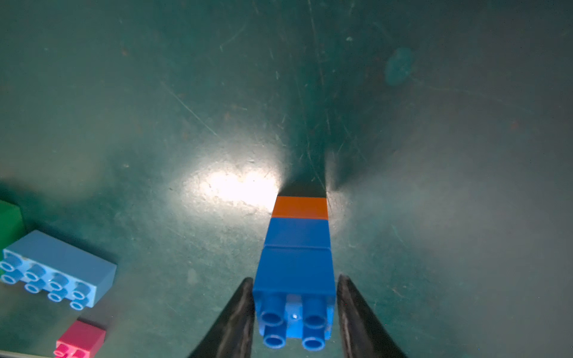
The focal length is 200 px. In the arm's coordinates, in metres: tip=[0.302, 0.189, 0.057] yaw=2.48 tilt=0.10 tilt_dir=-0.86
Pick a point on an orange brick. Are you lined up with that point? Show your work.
Orange brick: pixel (291, 206)
Going straight down, the gripper lands at: (288, 291)
Error right in the picture ≈ -0.002 m
Error up in the picture ≈ 0.022 m
Picture right, in the arm's axes = (cos(yaw), sin(yaw)) = (cos(2.48), sin(2.48)) = (-0.789, 0.614)
Picture up, in the arm's axes = (-sin(yaw), cos(yaw)) = (-0.614, -0.789)
Move = error right * picture right + error up * picture up = -0.002 * (-0.789, 0.614) + 0.022 * (-0.614, -0.789) = (-0.012, -0.019) m
Goal = tip + move = (0.302, 0.189) + (-0.012, -0.019) = (0.290, 0.170) m
Length of the move = sqrt((-0.012)^2 + (-0.019)^2) = 0.022 m
Lined up (within 0.02 m)? 0.022 >= 0.02, so no
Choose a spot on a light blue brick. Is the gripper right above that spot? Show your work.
Light blue brick: pixel (54, 267)
Going straight down, the gripper lands at: (288, 291)
Error right in the picture ≈ -0.182 m
Error up in the picture ≈ -0.038 m, after correcting for the viewing angle (in raw pixels, the point is above the landing spot)
Picture right, in the arm's axes = (cos(yaw), sin(yaw)) = (cos(2.48), sin(2.48)) = (-0.789, 0.614)
Picture up, in the arm's axes = (-sin(yaw), cos(yaw)) = (-0.614, -0.789)
Move = error right * picture right + error up * picture up = -0.182 * (-0.789, 0.614) + (-0.038) * (-0.614, -0.789) = (0.167, -0.082) m
Goal = tip + move = (0.302, 0.189) + (0.167, -0.082) = (0.469, 0.107) m
Length of the move = sqrt(0.167^2 + (-0.082)^2) = 0.186 m
Lined up (within 0.02 m)? 0.186 >= 0.02, so no
